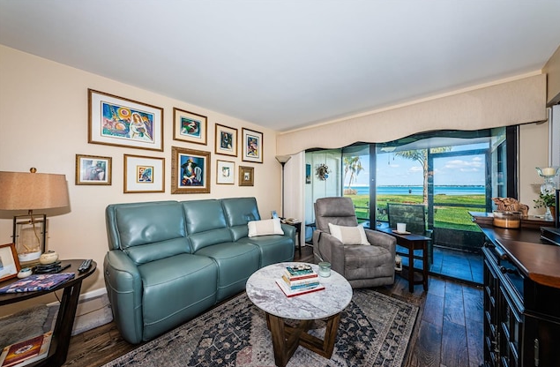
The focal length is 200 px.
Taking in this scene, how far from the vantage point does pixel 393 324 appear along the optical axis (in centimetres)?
183

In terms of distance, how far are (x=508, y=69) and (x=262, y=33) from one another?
95.7 inches

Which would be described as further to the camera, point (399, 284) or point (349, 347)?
point (399, 284)

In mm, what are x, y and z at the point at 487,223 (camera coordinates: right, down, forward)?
(1626, 314, 1604)

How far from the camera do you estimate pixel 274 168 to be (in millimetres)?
4391

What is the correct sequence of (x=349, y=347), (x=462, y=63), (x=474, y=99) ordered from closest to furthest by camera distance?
(x=349, y=347) < (x=462, y=63) < (x=474, y=99)

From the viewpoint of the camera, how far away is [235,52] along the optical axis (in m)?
1.80

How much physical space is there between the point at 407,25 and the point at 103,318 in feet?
11.6

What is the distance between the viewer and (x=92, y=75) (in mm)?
2188

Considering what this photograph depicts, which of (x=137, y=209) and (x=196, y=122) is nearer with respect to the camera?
(x=137, y=209)

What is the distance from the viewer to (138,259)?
2012 mm

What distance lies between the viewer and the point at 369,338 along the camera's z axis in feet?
5.47

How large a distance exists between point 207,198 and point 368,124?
276cm

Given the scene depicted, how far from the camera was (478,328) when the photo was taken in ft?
5.82

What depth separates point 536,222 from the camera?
1.50 metres

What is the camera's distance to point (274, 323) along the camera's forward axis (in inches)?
54.7

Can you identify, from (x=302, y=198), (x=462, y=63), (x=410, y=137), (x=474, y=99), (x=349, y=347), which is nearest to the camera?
(x=349, y=347)

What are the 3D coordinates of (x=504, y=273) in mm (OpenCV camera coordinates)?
(1064, 423, 967)

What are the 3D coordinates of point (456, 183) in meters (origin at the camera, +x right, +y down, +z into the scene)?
(2.32, 0.00, 2.69)

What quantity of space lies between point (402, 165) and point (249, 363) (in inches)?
120

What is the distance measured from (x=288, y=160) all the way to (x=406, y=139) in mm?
2130

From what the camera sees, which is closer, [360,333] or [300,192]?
[360,333]

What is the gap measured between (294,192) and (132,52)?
3.18 meters
